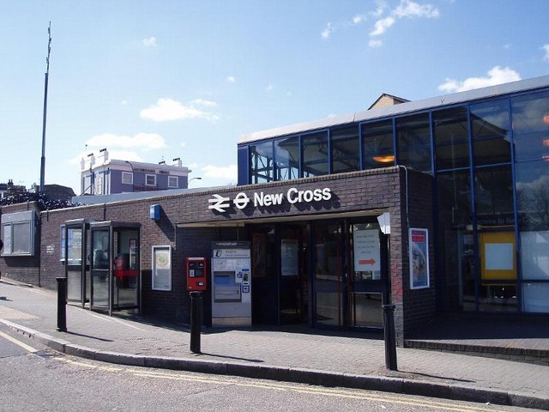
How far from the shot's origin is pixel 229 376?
334 inches

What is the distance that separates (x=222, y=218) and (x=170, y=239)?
1.91 meters

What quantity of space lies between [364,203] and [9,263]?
16.3 meters

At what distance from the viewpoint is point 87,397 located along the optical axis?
23.1 ft

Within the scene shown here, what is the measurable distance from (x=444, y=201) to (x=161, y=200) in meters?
7.26

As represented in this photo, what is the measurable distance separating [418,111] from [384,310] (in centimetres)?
615

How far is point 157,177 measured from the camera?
60625 mm

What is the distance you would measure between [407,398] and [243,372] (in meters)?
2.58

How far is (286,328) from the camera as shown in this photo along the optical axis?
513 inches

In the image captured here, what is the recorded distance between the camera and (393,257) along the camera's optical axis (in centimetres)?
1068

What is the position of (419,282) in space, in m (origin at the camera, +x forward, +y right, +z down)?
(11.05, 2.90, 1.53)

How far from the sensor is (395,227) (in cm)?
1073

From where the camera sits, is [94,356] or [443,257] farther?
[443,257]

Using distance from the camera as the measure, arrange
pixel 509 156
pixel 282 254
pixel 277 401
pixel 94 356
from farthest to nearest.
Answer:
pixel 282 254
pixel 509 156
pixel 94 356
pixel 277 401

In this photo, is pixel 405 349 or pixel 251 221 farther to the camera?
pixel 251 221

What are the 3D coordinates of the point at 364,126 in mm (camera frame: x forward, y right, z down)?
(13648, 2206, -1953)

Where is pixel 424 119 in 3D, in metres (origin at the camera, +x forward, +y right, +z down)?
(12.83, 3.46, -1.99)

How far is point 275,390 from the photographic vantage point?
7.57m

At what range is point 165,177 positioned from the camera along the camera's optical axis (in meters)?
61.3

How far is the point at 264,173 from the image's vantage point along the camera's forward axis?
15.7m

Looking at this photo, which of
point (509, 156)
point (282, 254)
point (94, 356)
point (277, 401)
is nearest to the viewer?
point (277, 401)

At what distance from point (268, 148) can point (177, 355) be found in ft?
25.2
